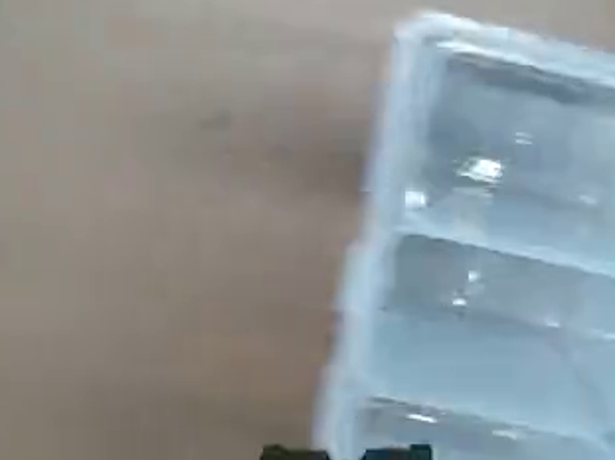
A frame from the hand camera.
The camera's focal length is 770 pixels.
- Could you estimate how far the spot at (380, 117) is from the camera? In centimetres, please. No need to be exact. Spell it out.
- thirty-two centimetres
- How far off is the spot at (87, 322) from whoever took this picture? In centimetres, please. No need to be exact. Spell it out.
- thirty-six centimetres
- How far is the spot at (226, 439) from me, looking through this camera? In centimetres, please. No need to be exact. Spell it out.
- thirty-six centimetres
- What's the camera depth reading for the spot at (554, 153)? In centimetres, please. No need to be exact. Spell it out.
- thirty-one centimetres
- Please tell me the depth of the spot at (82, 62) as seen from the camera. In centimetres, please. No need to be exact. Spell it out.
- thirty-three centimetres
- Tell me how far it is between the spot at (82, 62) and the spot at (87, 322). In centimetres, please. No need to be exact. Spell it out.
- eleven centimetres
